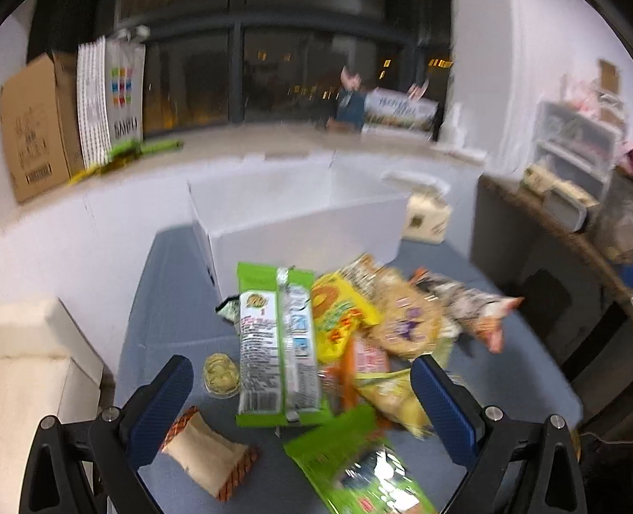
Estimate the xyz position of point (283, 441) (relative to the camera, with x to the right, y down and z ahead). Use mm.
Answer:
(-28, 163, 192)

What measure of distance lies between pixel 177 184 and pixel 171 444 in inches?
17.24

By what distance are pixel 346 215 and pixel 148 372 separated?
0.963 feet

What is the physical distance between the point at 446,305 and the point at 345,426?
186 millimetres

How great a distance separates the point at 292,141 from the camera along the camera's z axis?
1.959 ft

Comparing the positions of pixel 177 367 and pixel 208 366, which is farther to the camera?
pixel 208 366

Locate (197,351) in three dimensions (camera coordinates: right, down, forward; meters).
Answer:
(-0.133, 0.105, 0.262)

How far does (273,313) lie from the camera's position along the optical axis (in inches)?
8.82

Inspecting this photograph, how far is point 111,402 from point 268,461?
905 millimetres

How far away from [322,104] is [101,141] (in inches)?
31.73

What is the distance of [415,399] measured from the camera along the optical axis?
0.178 meters

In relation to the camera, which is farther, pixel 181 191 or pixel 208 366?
pixel 181 191

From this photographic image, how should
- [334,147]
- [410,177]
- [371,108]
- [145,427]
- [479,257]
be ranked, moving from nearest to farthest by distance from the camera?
1. [145,427]
2. [410,177]
3. [334,147]
4. [371,108]
5. [479,257]

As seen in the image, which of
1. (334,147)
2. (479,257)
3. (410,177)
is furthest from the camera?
(479,257)

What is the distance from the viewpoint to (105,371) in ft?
2.135

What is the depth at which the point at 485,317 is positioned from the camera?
24.4cm

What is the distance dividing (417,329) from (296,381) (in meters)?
0.136

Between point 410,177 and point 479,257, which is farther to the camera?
point 479,257

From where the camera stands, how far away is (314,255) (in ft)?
1.048

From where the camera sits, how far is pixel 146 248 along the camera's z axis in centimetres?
48.8

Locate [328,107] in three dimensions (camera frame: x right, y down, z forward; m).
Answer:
(0.053, -0.607, 0.952)

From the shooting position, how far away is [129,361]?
234 mm

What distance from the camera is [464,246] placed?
2.624ft
